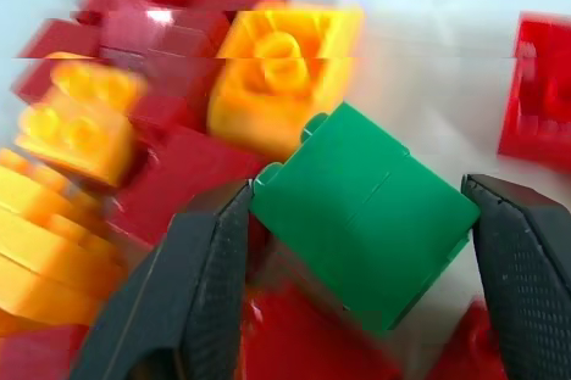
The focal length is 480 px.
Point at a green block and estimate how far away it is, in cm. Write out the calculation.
Pixel: (373, 222)
Endpoints: (294, 155), (434, 279)
Apparent size = √((434 − 294)² + (279 − 155)²) = 187 px
True size ≈ 3.9 cm
Distance = focal length × true size ÷ apparent size = 480 × 3.9 ÷ 187 = 10.0 cm
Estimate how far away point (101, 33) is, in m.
0.154
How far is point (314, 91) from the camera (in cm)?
12.5
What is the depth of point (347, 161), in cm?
10.2
